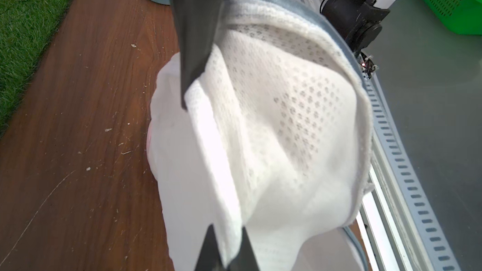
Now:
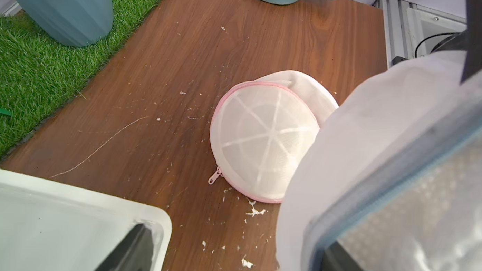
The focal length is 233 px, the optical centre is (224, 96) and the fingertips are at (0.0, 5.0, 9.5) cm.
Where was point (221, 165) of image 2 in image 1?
[168, 190]
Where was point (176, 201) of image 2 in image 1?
[134, 247]
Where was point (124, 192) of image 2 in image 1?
[72, 265]
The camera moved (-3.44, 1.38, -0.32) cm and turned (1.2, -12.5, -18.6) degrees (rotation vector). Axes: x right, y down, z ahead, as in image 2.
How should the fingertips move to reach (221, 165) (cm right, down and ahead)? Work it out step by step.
Match in image 1: (168, 190)
Lens distortion: small, but non-square pixels can throw off triangulation
Depth ≈ 31.6 cm
Right of the camera ≈ -0.5 cm
Down from the camera ≈ 8.7 cm
Offset = (right, down, depth) - fingertips = (-0.5, 8.7, 31.6) - (0.0, 5.0, 9.5) = (-0.5, 3.7, 22.1) cm
If I closed now, would that point be between the fingertips? no
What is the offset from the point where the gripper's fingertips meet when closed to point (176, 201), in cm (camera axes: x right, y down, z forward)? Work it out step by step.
Match in image 1: (134, 247)
Lens distortion: small, but non-square pixels can throw off triangulation
Depth ≈ 30.6 cm
Right of the camera ≈ -6.3 cm
Down from the camera ≈ 12.7 cm
Offset = (right, down, depth) - fingertips = (-6.3, 12.7, 30.6) - (0.0, 5.0, 9.5) = (-6.3, 7.7, 21.1) cm
If I closed now, would that point be between the fingertips? no
